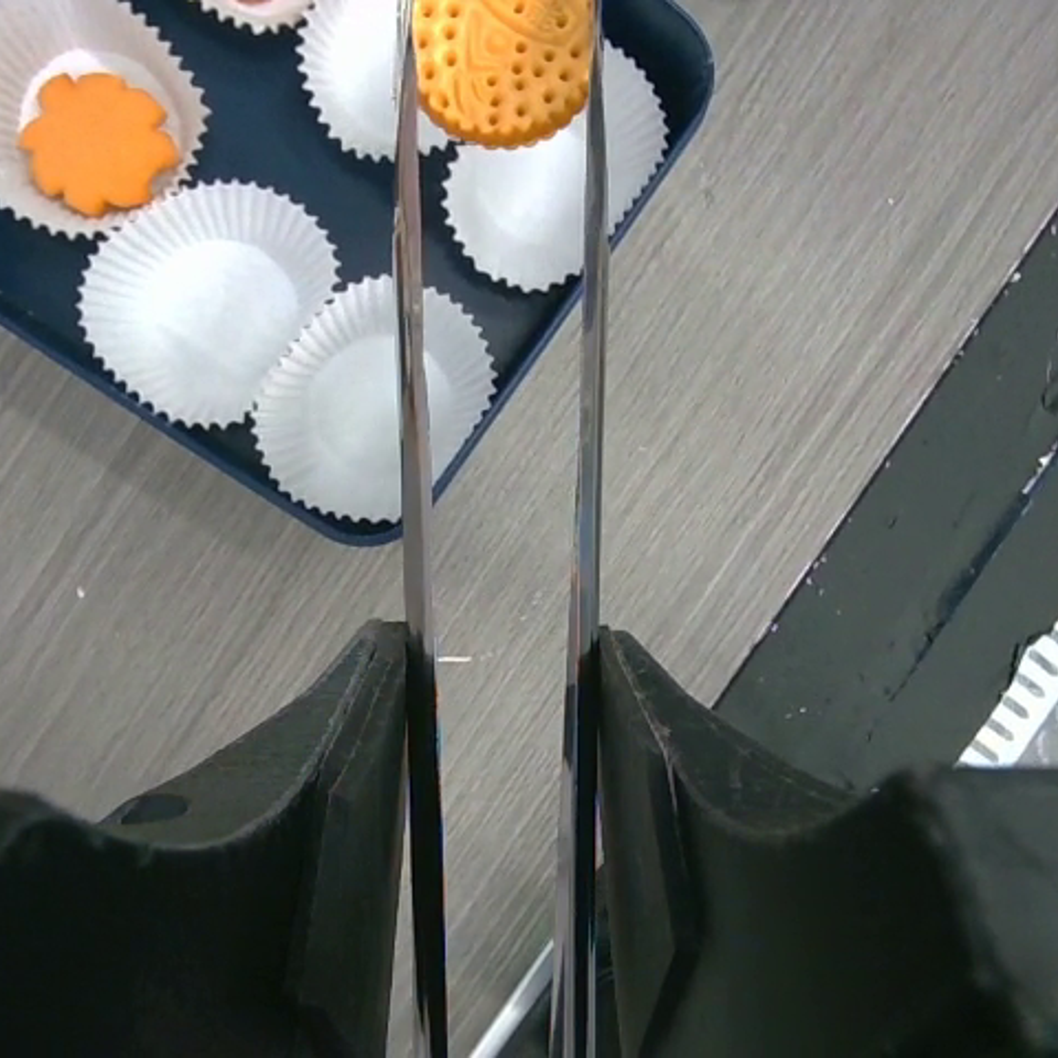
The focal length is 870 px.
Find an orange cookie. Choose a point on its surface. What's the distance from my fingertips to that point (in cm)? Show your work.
Where the fingertips would meet: pixel (500, 640), depth ≈ 14.9 cm
Orange cookie: pixel (100, 148), depth ≈ 26.2 cm
Forward = object depth - fingertip depth = 26.2 - 14.9 = 11.3 cm
Right of the fingertips ≈ -12.5 cm
Down from the fingertips ≈ -13.6 cm
Straight-line distance = sqrt(forward^2 + right^2 + down^2) = sqrt(11.3^2 + (-12.5)^2 + (-13.6)^2) = 21.7 cm
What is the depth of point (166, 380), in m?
0.268
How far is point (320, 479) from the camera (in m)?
0.282
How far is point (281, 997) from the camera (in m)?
0.067
